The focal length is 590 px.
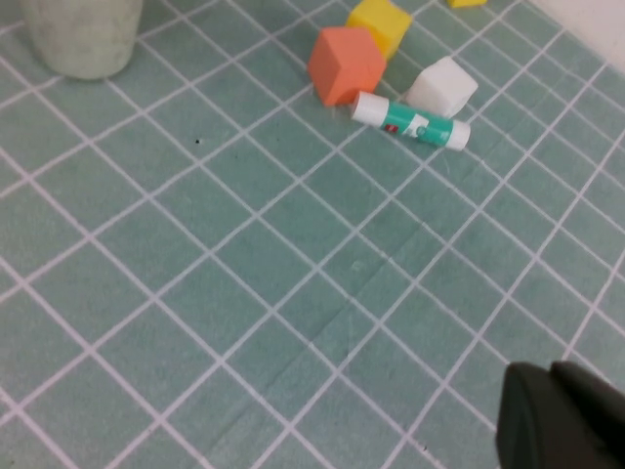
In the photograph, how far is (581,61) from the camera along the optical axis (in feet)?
1.73

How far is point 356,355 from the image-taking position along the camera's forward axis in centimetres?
32.5

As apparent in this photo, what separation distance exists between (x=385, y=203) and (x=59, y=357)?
8.37 inches

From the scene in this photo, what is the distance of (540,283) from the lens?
388 mm

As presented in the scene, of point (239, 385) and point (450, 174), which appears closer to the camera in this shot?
point (239, 385)

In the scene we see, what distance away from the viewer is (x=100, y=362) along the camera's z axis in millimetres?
287

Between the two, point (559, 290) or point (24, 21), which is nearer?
point (24, 21)

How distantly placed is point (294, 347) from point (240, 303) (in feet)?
0.12

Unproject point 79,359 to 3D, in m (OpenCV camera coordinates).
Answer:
(-0.108, 0.056, 0.285)

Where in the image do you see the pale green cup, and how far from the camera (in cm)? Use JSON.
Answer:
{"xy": [83, 35], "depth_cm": 33.0}

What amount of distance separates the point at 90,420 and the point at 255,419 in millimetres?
77

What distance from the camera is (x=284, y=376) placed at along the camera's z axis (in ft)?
1.01

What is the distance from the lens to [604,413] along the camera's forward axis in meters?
0.09

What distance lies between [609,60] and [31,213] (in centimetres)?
50.0

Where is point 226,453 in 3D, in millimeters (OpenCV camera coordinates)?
(-38, 101, 283)

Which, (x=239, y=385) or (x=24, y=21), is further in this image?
(x=24, y=21)

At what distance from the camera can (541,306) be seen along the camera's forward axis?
37.9 cm

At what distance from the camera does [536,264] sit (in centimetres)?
39.5
